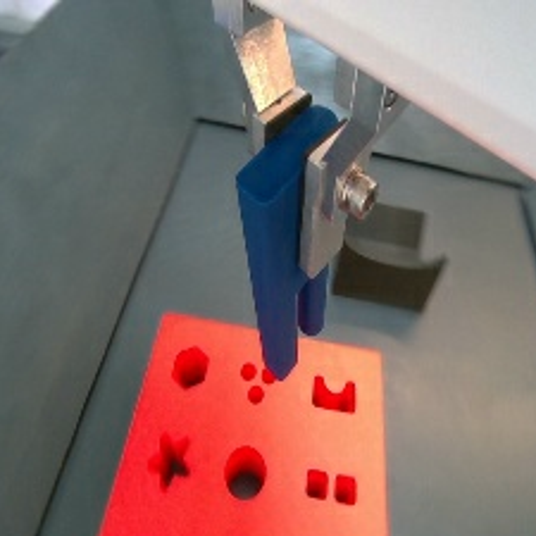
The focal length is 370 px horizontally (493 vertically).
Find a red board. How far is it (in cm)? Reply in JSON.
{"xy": [208, 413], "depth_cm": 34.5}
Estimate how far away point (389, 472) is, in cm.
37.7
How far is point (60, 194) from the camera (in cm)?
40.7
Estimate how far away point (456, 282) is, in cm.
49.7
